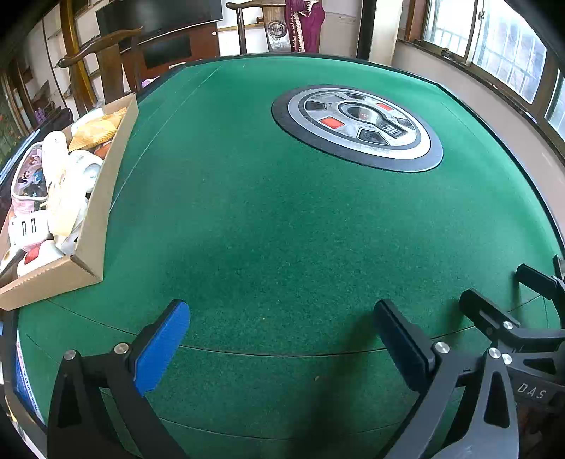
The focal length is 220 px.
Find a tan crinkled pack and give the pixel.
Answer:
(95,130)

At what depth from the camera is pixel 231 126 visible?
20.6cm

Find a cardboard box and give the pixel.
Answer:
[93,215]

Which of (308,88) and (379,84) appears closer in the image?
(308,88)

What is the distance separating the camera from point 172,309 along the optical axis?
0.09m

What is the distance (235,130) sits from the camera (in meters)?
0.20

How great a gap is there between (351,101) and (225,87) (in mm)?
197

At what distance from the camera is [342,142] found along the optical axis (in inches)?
7.49

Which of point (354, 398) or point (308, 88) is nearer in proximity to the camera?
point (354, 398)

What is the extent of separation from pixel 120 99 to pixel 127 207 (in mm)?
201

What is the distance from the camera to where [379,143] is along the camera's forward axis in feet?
0.63

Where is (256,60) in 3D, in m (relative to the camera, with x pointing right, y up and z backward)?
(-0.063, 0.434, -0.399)

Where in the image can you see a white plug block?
(28, 229)

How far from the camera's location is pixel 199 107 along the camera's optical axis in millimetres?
241

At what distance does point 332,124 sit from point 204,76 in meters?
0.33

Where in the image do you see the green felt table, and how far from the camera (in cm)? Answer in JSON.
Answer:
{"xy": [268, 219], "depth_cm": 14.4}

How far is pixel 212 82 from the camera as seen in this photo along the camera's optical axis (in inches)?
12.15

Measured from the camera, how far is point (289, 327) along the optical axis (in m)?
0.11

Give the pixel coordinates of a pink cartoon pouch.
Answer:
[30,176]

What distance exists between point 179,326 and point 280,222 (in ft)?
0.29

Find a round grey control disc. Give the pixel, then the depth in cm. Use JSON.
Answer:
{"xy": [356, 127], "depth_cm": 20.9}

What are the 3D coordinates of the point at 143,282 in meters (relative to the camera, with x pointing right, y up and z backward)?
(-0.090, -0.029, -0.119)
